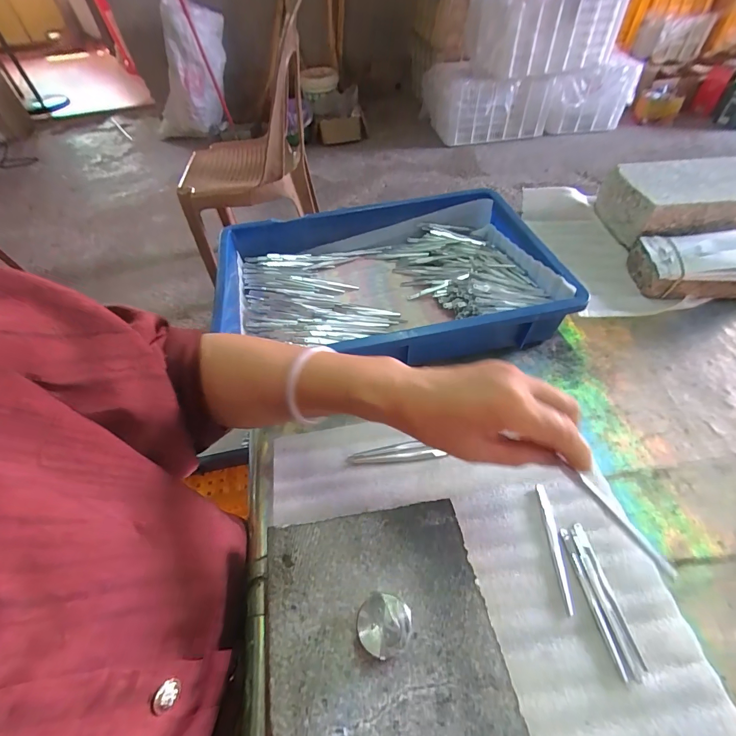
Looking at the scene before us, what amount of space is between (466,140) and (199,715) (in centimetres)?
248.1

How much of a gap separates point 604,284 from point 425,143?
216.0cm

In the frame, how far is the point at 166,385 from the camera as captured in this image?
0.904 ft

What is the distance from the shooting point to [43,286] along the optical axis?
0.230 meters

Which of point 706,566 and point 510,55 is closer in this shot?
point 706,566

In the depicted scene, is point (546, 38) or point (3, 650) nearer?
point (3, 650)

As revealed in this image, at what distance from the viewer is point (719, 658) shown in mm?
274

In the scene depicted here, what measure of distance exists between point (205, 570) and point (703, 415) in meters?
0.510

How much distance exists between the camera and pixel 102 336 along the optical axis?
24.5cm

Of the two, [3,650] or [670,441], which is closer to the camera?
[3,650]

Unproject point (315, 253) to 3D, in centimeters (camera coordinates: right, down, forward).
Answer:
(-8.5, -18.5, 59.8)

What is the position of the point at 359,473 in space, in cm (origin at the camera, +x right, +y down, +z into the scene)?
(-0.9, 10.9, 38.0)

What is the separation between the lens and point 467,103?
6.189 ft

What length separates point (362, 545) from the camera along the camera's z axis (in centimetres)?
28.2

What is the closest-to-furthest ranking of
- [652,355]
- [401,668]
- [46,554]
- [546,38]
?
[46,554]
[401,668]
[652,355]
[546,38]

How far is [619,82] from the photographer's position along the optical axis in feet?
6.206

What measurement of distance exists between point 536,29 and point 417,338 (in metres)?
1.932

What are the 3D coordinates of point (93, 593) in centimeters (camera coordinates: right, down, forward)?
(-13.9, 11.4, 18.6)

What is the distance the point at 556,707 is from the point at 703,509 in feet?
0.726

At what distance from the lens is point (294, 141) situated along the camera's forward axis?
79.09 inches

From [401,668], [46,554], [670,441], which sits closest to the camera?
[46,554]

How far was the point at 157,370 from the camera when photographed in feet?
0.887

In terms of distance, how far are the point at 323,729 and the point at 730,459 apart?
433 millimetres
